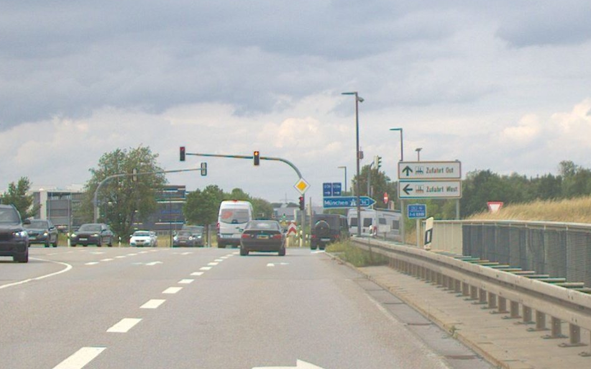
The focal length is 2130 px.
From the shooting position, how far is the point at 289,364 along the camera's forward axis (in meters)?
21.1

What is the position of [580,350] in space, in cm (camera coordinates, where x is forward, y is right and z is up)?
(2161, 289, -167)

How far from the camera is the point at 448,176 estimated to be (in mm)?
58031

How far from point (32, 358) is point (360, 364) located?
333cm

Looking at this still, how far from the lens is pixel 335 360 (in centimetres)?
2178

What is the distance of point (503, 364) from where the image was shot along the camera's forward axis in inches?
816

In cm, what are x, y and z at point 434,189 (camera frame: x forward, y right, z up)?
(5778, 376, -12)

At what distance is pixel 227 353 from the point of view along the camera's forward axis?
22.6 metres

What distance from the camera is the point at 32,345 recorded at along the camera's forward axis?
2383 cm

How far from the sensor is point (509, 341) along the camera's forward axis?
23243mm

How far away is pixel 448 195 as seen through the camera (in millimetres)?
58067

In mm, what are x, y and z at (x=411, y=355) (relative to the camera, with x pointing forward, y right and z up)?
(22486, 1222, -1789)

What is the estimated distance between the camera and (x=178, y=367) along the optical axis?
2064cm
